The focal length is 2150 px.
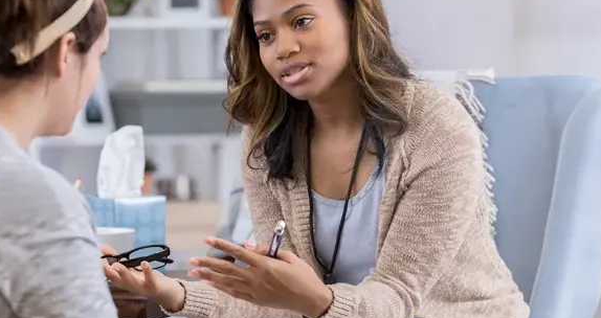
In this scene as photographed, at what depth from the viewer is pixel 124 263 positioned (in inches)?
117

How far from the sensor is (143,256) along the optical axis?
3151 mm

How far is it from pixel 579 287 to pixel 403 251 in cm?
66

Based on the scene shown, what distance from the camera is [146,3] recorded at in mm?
7509

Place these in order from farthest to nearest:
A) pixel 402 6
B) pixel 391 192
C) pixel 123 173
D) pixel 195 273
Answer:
pixel 402 6, pixel 123 173, pixel 391 192, pixel 195 273

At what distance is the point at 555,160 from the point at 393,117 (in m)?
0.81

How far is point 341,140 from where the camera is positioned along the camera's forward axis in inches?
128

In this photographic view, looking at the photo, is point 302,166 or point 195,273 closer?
point 195,273

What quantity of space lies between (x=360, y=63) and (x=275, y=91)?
0.88 ft

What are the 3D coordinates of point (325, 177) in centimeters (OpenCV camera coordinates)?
(4, 3, 325)

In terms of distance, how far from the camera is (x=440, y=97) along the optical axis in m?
3.20

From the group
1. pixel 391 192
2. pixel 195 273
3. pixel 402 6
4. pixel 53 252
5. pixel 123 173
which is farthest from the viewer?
pixel 402 6

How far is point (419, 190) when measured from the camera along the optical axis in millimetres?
3000

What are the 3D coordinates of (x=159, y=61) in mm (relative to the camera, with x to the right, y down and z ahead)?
(-505, -351, 7686)

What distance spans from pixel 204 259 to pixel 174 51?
5.21 meters

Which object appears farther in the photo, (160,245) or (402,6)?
(402,6)

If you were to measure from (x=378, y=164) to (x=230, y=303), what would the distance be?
298 mm

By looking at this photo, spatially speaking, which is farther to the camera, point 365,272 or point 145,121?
point 145,121

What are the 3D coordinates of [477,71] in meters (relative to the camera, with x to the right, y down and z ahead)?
(0.33, -0.16, 4.05)

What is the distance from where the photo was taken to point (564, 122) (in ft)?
12.6

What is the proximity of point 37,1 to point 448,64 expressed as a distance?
184 inches

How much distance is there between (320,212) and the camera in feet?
10.6

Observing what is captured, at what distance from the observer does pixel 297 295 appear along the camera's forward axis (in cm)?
263
